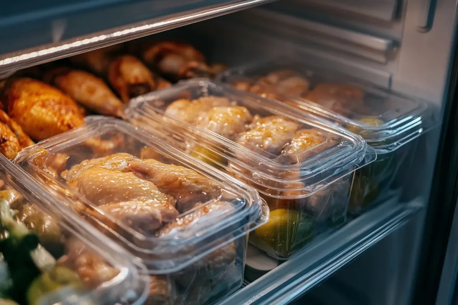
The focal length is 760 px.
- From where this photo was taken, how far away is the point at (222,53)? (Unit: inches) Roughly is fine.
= 33
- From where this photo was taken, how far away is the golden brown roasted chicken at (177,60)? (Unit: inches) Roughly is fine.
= 29
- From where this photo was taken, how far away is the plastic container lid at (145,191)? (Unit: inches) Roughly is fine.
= 20
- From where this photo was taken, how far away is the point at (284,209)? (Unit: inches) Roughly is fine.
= 22
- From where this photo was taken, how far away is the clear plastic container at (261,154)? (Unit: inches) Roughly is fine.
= 23
